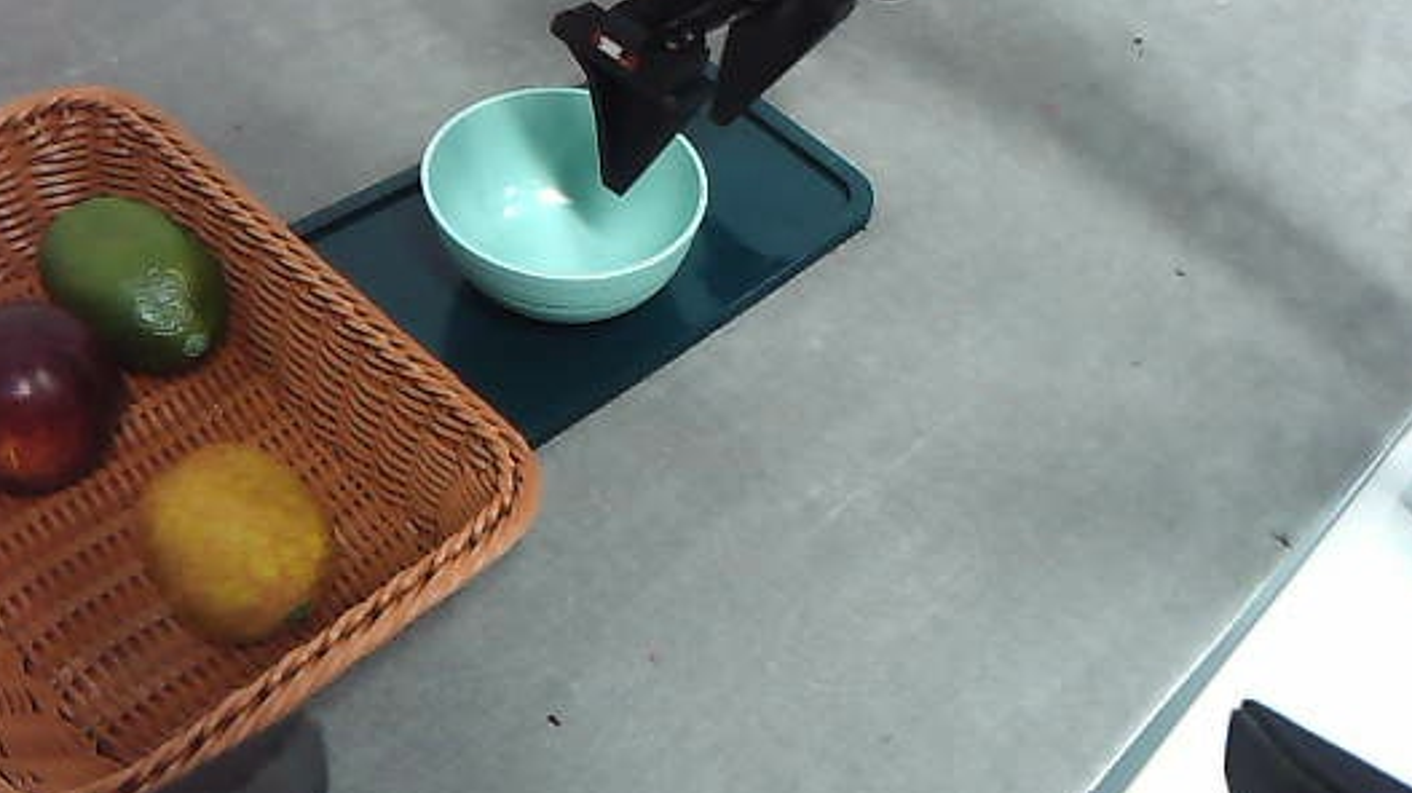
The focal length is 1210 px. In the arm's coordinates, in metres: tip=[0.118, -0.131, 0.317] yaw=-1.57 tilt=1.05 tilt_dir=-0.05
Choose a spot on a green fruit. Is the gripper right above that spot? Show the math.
Green fruit: pixel (137, 282)
Spot straight below the gripper: below the picture
Error right in the picture ≈ -0.220 m
Error up in the picture ≈ 0.281 m
Picture right, in the arm's axes = (cos(yaw), sin(yaw)) = (cos(-1.57), sin(-1.57)) = (0.001, -1.000)
Picture up, in the arm's axes = (-sin(yaw), cos(yaw)) = (1.000, 0.001)
Move = error right × picture right + error up × picture up = -0.220 × (0.001, -1.000) + 0.281 × (1.000, 0.001) = (0.281, 0.220) m
Goal = tip + move = (0.118, -0.131) + (0.281, 0.220) = (0.399, 0.089) m
Distance to move = √(0.281² + 0.220²) = 0.357 m
Lined up (within 0.02 m)? 0.357 ≥ 0.02, so no
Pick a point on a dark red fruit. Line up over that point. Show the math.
Dark red fruit: pixel (28, 392)
Spot straight below the gripper: below the picture
Error right in the picture ≈ -0.238 m
Error up in the picture ≈ 0.226 m
Picture right, in the arm's axes = (cos(yaw), sin(yaw)) = (cos(-1.57), sin(-1.57)) = (0.001, -1.000)
Picture up, in the arm's axes = (-sin(yaw), cos(yaw)) = (1.000, 0.001)
Move = error right × picture right + error up × picture up = -0.238 × (0.001, -1.000) + 0.226 × (1.000, 0.001) = (0.226, 0.238) m
Goal = tip + move = (0.118, -0.131) + (0.226, 0.238) = (0.344, 0.107) m
Distance to move = √(0.226² + 0.238²) = 0.328 m
Lined up before the move (within 0.02 m)? 0.328 ≥ 0.02, so no
